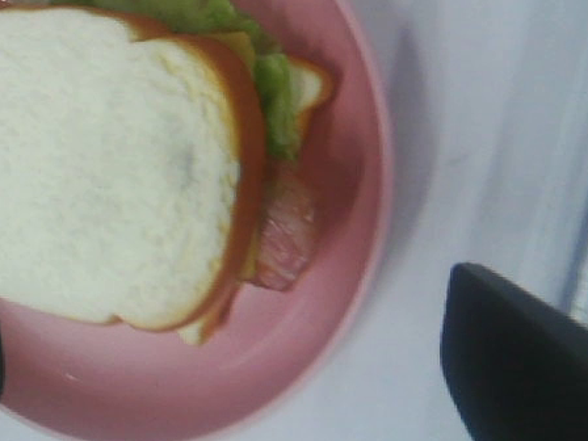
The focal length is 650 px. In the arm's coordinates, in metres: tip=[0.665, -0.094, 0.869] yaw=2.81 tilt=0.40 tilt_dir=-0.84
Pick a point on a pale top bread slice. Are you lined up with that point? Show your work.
Pale top bread slice: pixel (59, 163)
Spot straight below the gripper: (303, 204)
Error right in the picture ≈ -0.075 m
Error up in the picture ≈ 0.011 m
Picture right, in the arm's axes = (cos(yaw), sin(yaw)) = (cos(2.81), sin(2.81)) = (-0.946, 0.326)
Picture up, in the arm's axes = (-sin(yaw), cos(yaw)) = (-0.326, -0.946)
Move = error right · picture right + error up · picture up = -0.075 · (-0.946, 0.326) + 0.011 · (-0.326, -0.946) = (0.067, -0.035) m
New position = tip + move = (0.665, -0.094) + (0.067, -0.035) = (0.732, -0.129) m
Distance to move = √(0.067² + (-0.035)²) = 0.076 m
Lined up (within 0.02 m)? 0.076 ≥ 0.02, so no
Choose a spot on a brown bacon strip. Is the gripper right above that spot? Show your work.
Brown bacon strip: pixel (281, 236)
Spot straight below the gripper: (303, 204)
Error right in the picture ≈ -0.006 m
Error up in the picture ≈ -0.010 m
Picture right, in the arm's axes = (cos(yaw), sin(yaw)) = (cos(2.81), sin(2.81)) = (-0.946, 0.326)
Picture up, in the arm's axes = (-sin(yaw), cos(yaw)) = (-0.326, -0.946)
Move = error right · picture right + error up · picture up = -0.006 · (-0.946, 0.326) + (-0.010) · (-0.326, -0.946) = (0.009, 0.008) m
New position = tip + move = (0.665, -0.094) + (0.009, 0.008) = (0.674, -0.086) m
Distance to move = √(0.009² + 0.008²) = 0.012 m
Lined up (within 0.02 m)? 0.012 < 0.02, so yes
